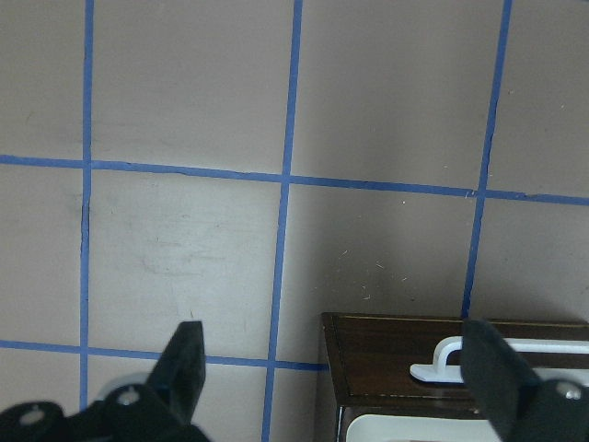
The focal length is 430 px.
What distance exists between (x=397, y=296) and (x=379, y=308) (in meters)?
0.027

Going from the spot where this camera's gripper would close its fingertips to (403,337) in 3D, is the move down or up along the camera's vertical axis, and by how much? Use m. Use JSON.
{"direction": "down", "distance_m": 0.092}

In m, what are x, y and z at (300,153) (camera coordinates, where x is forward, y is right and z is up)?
(0.519, -0.002, 0.080)

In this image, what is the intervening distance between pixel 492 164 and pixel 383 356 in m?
0.270

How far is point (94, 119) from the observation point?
0.512m

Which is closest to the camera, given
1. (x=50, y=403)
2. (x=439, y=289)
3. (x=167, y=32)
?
(x=50, y=403)

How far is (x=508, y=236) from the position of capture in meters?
0.534

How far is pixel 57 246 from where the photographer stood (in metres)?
0.531

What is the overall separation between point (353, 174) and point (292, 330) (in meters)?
0.211

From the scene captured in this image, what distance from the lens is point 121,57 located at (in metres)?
0.502

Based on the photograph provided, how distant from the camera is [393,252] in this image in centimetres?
53.5

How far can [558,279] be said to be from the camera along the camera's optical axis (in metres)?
0.542

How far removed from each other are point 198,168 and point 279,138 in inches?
4.10

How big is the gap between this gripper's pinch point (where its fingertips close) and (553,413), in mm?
80

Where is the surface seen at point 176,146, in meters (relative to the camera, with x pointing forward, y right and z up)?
(0.516, -0.151, 0.087)

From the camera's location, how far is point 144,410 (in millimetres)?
94

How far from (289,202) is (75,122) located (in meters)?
0.272

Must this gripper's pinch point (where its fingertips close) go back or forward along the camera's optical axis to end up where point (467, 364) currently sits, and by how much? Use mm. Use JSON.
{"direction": "back", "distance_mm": 20}

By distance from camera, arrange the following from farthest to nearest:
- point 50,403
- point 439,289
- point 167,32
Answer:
point 439,289, point 167,32, point 50,403

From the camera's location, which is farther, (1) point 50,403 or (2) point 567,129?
(2) point 567,129

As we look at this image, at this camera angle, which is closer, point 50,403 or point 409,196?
point 50,403

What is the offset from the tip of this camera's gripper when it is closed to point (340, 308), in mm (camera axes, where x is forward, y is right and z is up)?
(385, 37, -74)

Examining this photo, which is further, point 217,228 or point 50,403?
point 217,228

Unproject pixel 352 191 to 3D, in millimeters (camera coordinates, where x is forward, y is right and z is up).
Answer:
(525, 62, 35)

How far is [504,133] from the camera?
51.7 centimetres

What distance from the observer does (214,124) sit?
0.513 meters

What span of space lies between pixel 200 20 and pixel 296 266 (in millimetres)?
312
